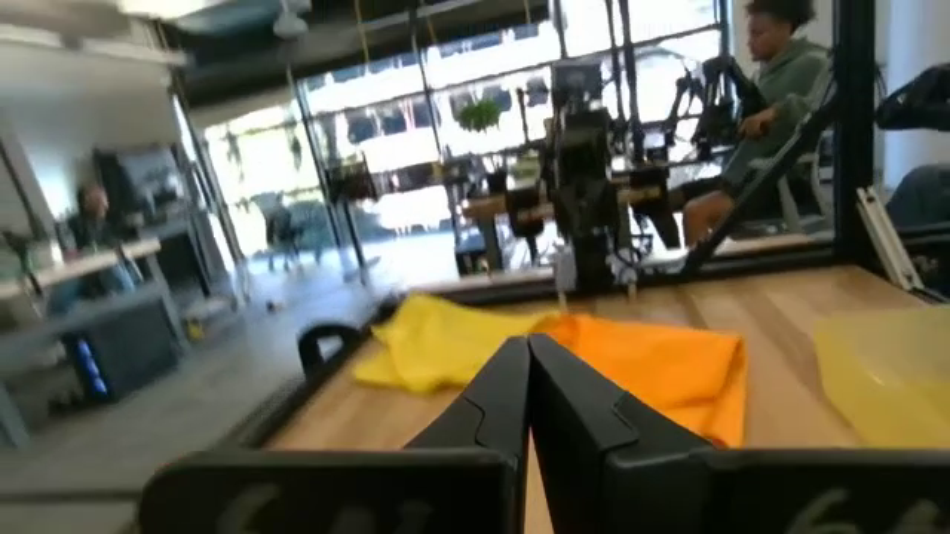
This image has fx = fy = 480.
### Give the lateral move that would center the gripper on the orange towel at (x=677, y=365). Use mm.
177 mm right.

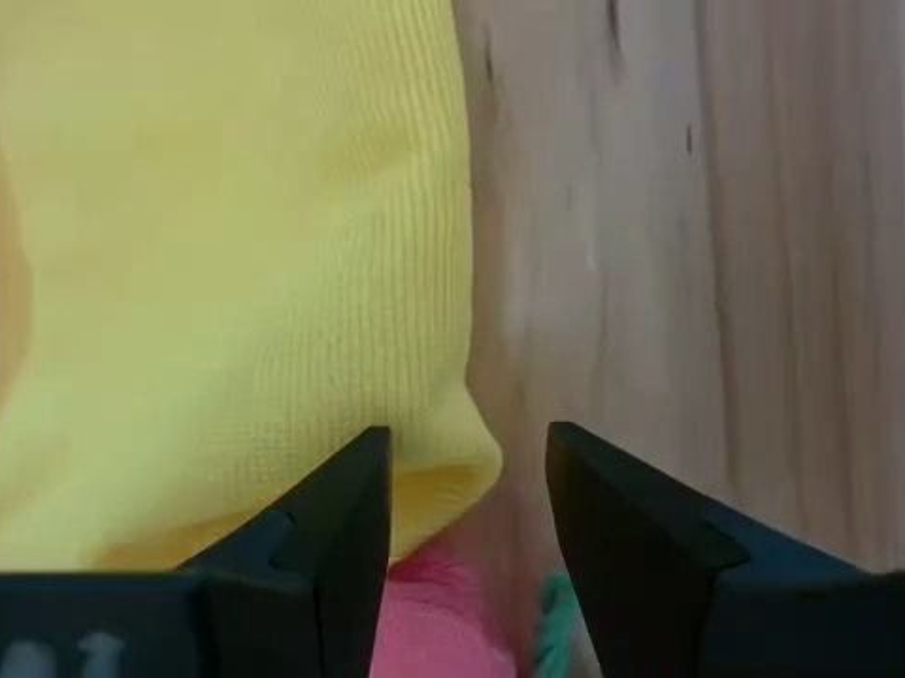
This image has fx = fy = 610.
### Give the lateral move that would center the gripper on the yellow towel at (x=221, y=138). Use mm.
55 mm left.

